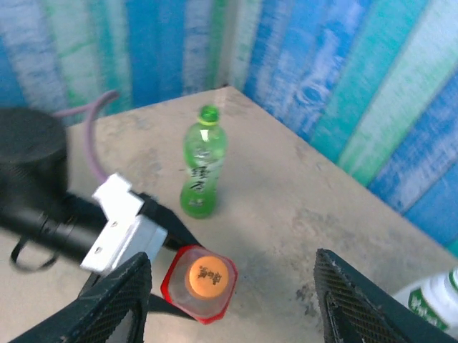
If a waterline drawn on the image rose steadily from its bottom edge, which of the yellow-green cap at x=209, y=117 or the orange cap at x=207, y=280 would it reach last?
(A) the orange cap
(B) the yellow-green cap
B
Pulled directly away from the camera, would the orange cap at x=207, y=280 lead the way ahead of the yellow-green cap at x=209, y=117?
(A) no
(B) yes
A
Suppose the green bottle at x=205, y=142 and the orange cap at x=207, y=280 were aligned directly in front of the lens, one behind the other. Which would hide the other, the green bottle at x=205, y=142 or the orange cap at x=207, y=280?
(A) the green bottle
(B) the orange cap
B
